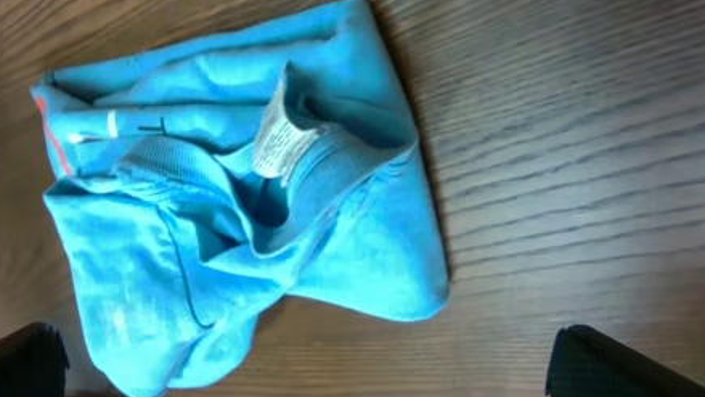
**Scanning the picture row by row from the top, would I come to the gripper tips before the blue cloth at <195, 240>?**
no

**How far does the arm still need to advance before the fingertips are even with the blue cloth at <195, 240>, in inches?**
5.0

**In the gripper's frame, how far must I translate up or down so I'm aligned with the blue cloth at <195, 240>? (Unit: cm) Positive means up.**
-5.9

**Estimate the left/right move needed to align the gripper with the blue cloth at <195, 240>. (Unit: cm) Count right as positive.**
-5.1

